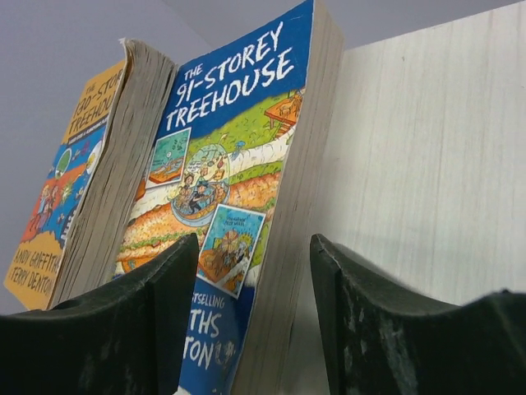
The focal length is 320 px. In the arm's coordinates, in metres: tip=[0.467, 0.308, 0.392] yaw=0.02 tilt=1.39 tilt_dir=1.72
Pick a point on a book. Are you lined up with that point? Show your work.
Book: at (214, 160)
Spot straight below the gripper: (252, 242)
Gap right in the image: about -0.024 m
Gap up in the image: about 0.053 m
Image right, in the arm's axes = (cos(yaw), sin(yaw)) = (cos(0.02), sin(0.02)) = (1.000, 0.020)
Image up, in the arm's axes = (-sin(yaw), cos(yaw)) = (-0.020, 1.000)
Move = gap right * image right + gap up * image up = -0.024 * (1.000, 0.020) + 0.053 * (-0.020, 1.000) = (-0.025, 0.053) m
Goal = tip + move = (0.467, 0.308) + (-0.025, 0.053) = (0.442, 0.361) m
Distance to move = sqrt((-0.025)^2 + 0.053^2) = 0.059 m
Lined up (within 0.02 m)? 0.059 >= 0.02, so no
